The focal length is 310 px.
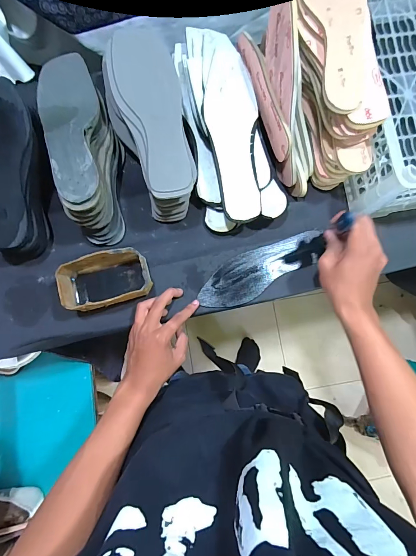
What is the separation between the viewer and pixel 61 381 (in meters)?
0.748

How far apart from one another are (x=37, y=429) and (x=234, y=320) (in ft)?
2.698

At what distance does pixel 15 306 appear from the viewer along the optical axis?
512mm

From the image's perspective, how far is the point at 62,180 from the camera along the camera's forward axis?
412 millimetres

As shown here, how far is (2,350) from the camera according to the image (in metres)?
0.504

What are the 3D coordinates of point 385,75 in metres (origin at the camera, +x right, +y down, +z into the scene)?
(0.330, -0.376, 0.585)

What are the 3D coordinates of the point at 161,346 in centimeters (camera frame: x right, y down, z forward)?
(-6.9, 10.0, 46.2)

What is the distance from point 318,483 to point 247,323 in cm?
107.8

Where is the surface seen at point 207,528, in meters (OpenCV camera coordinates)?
(0.000, 0.195, 0.245)

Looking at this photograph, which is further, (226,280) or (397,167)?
(226,280)

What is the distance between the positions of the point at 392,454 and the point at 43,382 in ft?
2.356

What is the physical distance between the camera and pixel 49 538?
0.323 meters

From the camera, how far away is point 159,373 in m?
0.470

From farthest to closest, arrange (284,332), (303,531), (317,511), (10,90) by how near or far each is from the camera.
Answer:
(284,332), (10,90), (317,511), (303,531)

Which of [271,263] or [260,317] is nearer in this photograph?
[271,263]

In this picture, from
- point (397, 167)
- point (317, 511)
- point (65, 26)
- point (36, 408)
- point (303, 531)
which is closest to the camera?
point (303, 531)

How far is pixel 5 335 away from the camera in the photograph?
0.507 metres

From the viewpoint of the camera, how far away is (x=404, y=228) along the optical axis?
0.574 m

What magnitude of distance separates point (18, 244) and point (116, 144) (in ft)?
0.767

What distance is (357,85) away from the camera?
15.92 inches

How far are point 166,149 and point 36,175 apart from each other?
21.8 cm

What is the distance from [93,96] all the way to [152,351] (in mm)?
390

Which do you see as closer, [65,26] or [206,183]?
[206,183]
